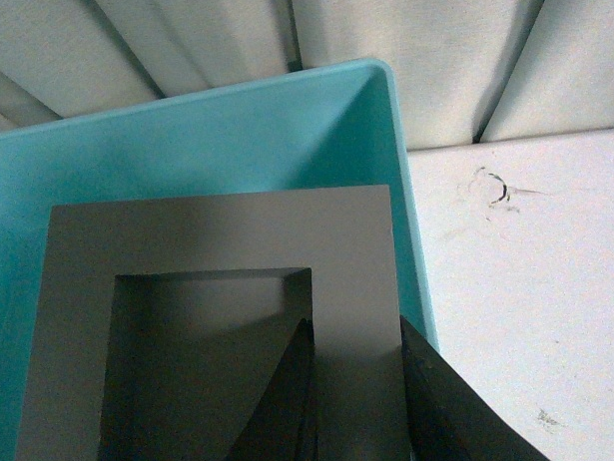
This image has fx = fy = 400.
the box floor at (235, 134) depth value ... 0.229m.
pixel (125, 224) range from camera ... 0.095m.
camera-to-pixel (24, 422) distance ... 0.085m.
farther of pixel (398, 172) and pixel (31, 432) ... Pixel (398, 172).
